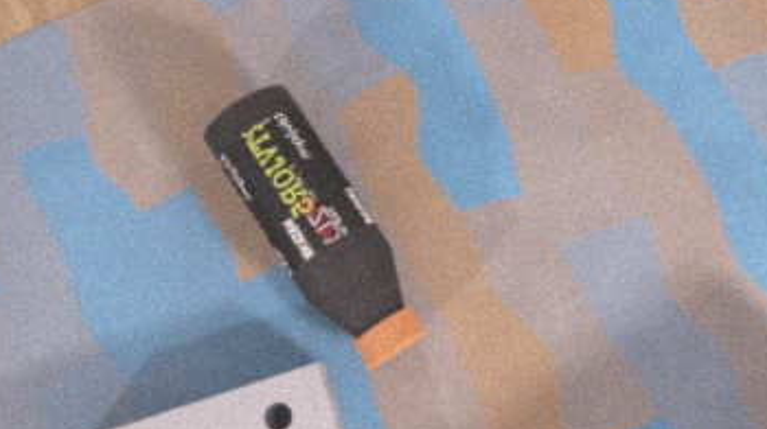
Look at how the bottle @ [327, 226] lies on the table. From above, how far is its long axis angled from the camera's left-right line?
57°.
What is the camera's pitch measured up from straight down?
11°.
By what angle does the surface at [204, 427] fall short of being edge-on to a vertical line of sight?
90°.
